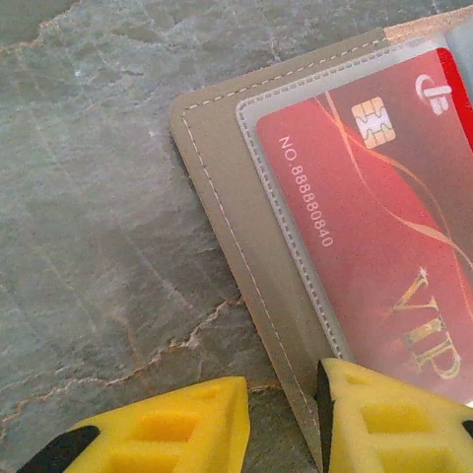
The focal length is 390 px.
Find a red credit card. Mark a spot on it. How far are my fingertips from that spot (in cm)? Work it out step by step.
Where the fingertips would meet: pixel (279, 380), depth ≈ 9.4 cm
Red credit card: pixel (379, 162), depth ≈ 9.3 cm
Forward = object depth - fingertip depth = 9.3 - 9.4 = -0.1 cm
Right of the fingertips ≈ 2.4 cm
Down from the fingertips ≈ -5.3 cm
Total distance = sqrt(forward^2 + right^2 + down^2) = sqrt((-0.1)^2 + 2.4^2 + (-5.3)^2) = 5.8 cm
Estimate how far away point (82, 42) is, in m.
0.088
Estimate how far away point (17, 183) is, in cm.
8.4
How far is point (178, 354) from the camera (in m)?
0.091
